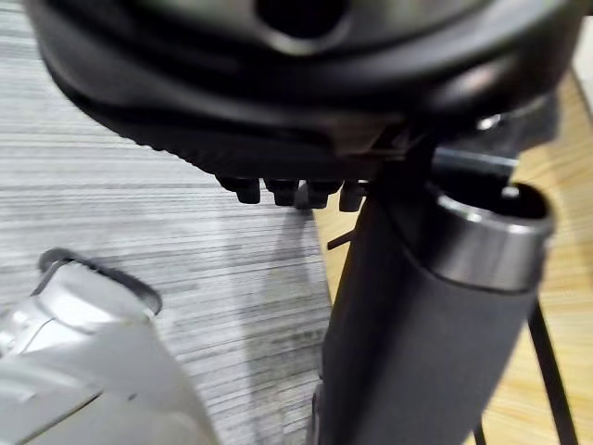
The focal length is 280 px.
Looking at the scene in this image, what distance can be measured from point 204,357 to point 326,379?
0.600 m

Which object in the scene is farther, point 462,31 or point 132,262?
point 132,262

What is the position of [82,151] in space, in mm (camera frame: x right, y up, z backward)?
(-452, 177, -561)

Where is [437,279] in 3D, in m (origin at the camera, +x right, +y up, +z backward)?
(0.021, -0.007, -0.046)

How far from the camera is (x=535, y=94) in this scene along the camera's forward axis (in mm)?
47

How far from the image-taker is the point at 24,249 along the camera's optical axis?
19.58 inches

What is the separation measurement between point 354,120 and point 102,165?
0.685m

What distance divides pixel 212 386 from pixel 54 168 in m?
0.533

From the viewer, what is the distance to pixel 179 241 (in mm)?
604

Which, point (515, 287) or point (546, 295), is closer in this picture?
point (515, 287)

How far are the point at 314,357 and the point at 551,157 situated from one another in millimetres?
603

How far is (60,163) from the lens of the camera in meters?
0.542

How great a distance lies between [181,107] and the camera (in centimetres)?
5.0

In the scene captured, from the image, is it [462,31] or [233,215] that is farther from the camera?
[233,215]

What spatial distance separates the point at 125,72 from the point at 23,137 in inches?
28.42

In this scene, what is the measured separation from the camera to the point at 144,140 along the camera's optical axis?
0.203 feet

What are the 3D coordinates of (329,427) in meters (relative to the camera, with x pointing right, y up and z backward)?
(0.006, -0.048, -0.072)

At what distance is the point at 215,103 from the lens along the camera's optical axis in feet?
0.160

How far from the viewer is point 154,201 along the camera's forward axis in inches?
23.51

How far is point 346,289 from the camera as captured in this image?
6.6cm

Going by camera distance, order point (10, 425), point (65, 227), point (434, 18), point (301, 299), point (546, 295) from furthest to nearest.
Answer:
point (301, 299), point (65, 227), point (546, 295), point (10, 425), point (434, 18)

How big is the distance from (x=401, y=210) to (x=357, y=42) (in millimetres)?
27

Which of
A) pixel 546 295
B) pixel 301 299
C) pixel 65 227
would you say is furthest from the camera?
pixel 301 299
